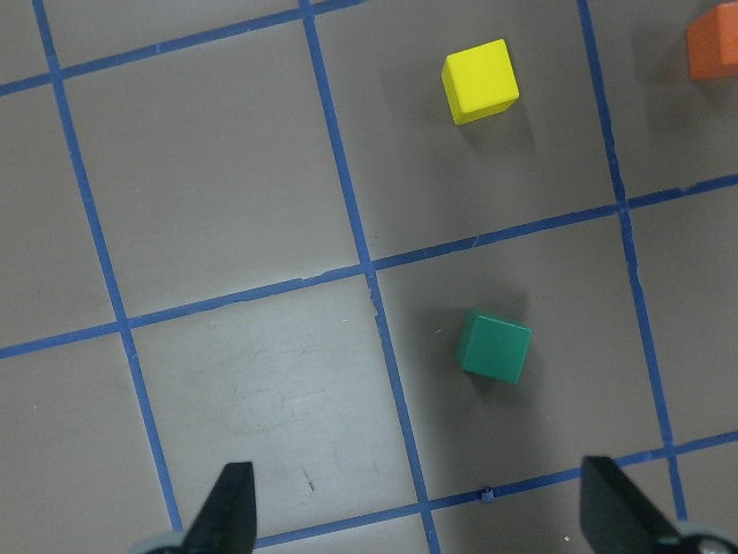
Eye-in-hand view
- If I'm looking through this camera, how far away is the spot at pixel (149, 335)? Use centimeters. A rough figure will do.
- 51 cm.
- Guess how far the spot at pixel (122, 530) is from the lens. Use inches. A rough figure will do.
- 21 in.
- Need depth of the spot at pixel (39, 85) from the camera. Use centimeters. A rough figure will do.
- 49 cm.
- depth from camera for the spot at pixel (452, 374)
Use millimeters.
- 510 mm.
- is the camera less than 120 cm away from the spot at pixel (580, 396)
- Yes.
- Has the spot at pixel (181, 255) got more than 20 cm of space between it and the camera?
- Yes.
